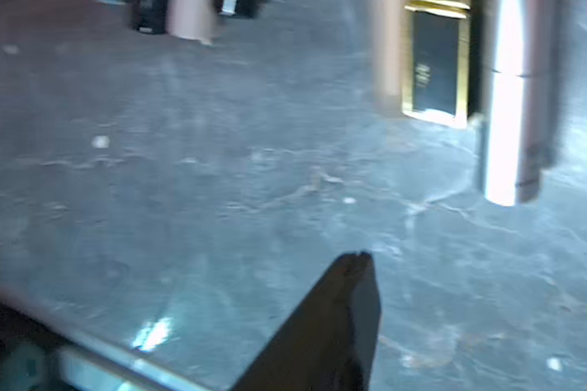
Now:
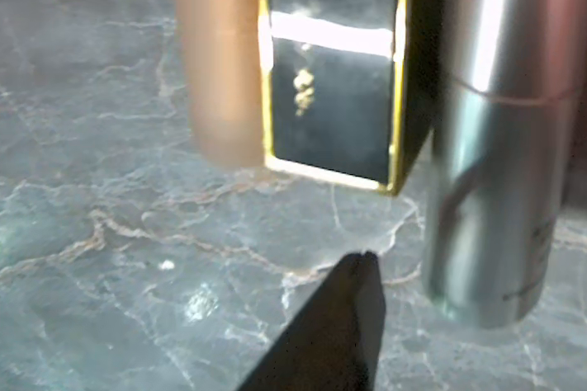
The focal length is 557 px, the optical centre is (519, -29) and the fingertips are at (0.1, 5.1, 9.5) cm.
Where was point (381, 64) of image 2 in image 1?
[455, 61]
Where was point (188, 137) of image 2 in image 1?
[368, 115]
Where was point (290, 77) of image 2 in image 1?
[417, 69]
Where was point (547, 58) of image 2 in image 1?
[528, 56]
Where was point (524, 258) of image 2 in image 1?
[525, 163]
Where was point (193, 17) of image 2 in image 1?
[378, 44]
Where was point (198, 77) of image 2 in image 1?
[379, 73]
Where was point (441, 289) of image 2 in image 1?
[483, 186]
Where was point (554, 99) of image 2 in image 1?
[534, 76]
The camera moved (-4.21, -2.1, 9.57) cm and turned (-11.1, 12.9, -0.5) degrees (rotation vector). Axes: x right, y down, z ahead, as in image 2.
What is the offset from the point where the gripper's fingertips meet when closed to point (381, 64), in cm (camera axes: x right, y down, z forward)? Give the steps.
In image 1: (455, 61)
Lens distortion: small, but non-square pixels can throw off triangulation
Depth ≈ 8.3 cm
Right of the camera = (x − centre x) × depth ÷ focal length = (381 − 519) × 8.3 ÷ 557 = -2.1 cm
Down from the camera = (y − centre y) × depth ÷ focal length = (64 − (-29)) × 8.3 ÷ 557 = 1.4 cm
From the fingertips = (right, down, depth) − fingertips = (-2.1, 1.4, 8.3) − (0.1, 5.1, 9.5) = (-2.2, -3.7, -1.2) cm
Between the fingers? no
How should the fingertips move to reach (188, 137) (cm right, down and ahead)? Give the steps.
In image 1: (368, 115)
Lens distortion: small
Corrected for the turn = (368, 115) rotated by (11.1, -12.9, 0.5) degrees = (228, 10)
Parallax in y = 10 − 137 = -127 px
Pixels from centre = 10 − (-29) = 39 px
Depth = (focal length × move down − pixels from centre × move ahead) ÷ parallax = (557 × (-2.1) − 39 × 9.57) ÷ (-127) = (-1169.7 − 373.23) ÷ (-127) = -1542.93 ÷ (-127) = 12.1 cm
Right of the camera ≈ -7.2 cm
Down from the camera ≈ 3.4 cm
From the fingertips = (right, down, depth) − fingertips = (-7.2, 3.4, 12.1) − (0.1, 5.1, 9.5) = (-7.3, -1.7, 2.6) cm
Between the fingers? no
